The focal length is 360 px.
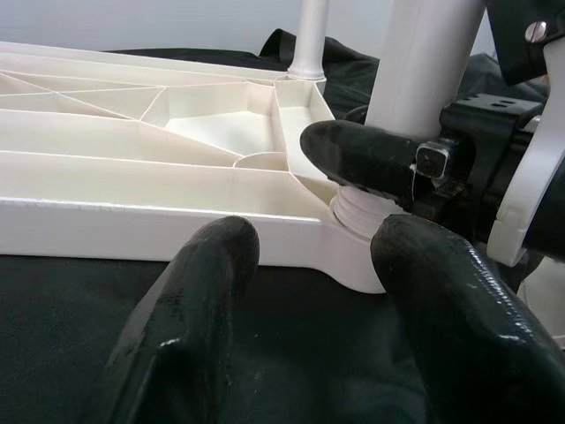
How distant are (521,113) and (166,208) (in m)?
0.162

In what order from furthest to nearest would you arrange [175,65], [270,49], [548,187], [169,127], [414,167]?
[270,49]
[175,65]
[169,127]
[414,167]
[548,187]

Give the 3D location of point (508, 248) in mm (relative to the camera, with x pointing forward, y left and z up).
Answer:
(130, -80, -13)

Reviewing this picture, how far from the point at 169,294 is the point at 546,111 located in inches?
4.99

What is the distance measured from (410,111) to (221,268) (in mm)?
118

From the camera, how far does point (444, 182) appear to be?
14.3 centimetres

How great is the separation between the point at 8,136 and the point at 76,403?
0.203 m

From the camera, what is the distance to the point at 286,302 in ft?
0.636

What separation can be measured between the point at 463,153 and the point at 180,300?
0.124 m

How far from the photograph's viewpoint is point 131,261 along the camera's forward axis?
19.8cm

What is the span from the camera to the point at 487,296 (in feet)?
0.198

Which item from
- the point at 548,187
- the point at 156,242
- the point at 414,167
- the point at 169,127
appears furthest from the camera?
the point at 169,127

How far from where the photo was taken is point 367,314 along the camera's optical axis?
19.5 centimetres

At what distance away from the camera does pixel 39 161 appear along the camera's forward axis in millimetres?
208

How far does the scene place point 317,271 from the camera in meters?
0.219

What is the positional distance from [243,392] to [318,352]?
0.041 metres

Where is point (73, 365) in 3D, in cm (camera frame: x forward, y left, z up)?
(14.5, 8.7, -6.2)

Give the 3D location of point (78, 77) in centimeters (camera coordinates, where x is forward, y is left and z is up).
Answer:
(35.7, 21.2, 13.7)

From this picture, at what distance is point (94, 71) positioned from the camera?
14.41 inches

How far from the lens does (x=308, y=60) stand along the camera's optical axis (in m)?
0.417

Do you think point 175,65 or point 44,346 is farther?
point 175,65

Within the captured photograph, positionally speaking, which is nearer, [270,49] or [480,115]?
[480,115]

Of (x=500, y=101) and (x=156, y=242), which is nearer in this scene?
(x=500, y=101)
